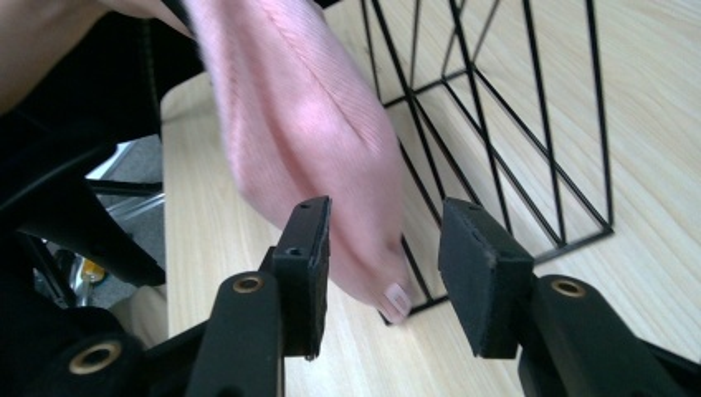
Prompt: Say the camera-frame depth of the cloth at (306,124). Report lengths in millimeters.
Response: 140 mm

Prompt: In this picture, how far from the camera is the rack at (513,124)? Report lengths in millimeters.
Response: 293 mm

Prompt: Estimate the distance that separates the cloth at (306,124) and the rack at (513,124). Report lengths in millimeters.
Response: 217 mm

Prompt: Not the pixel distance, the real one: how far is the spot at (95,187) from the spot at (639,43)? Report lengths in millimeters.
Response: 1404 mm

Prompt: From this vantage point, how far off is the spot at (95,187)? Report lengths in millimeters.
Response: 1183 mm

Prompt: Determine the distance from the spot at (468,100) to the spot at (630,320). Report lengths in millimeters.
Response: 202 mm

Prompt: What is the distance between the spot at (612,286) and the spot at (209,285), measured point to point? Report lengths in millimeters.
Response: 295 mm

